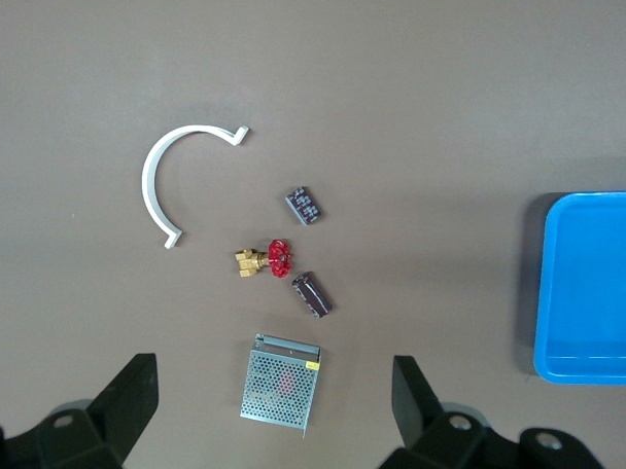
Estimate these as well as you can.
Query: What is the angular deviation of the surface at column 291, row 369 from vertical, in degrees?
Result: Roughly 89 deg.
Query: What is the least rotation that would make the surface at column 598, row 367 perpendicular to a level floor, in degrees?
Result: Roughly 33 deg.
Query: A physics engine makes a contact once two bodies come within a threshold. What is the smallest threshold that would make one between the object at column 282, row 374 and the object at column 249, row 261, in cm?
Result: Roughly 9.6 cm.
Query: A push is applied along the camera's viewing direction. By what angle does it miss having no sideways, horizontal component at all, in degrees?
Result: Roughly 12 deg.
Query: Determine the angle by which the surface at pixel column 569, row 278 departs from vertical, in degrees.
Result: Roughly 89 deg.
